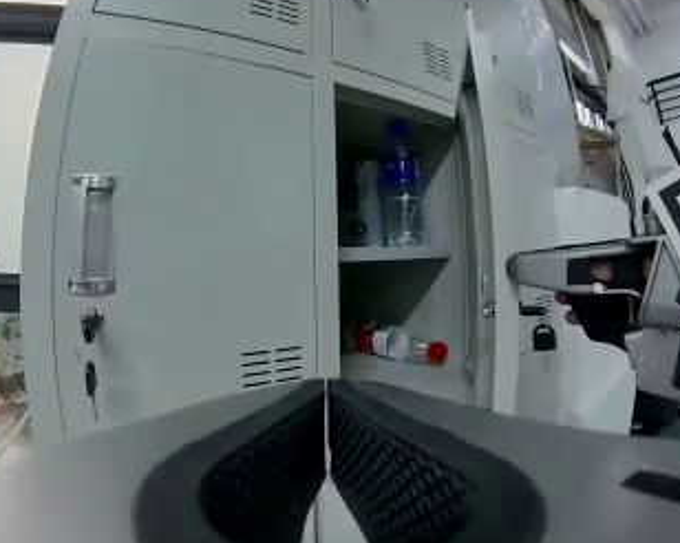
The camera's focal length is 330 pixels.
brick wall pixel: not in the image
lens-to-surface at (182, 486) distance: 5.7 cm
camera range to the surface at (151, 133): 27.5 cm
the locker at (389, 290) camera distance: 71.2 cm
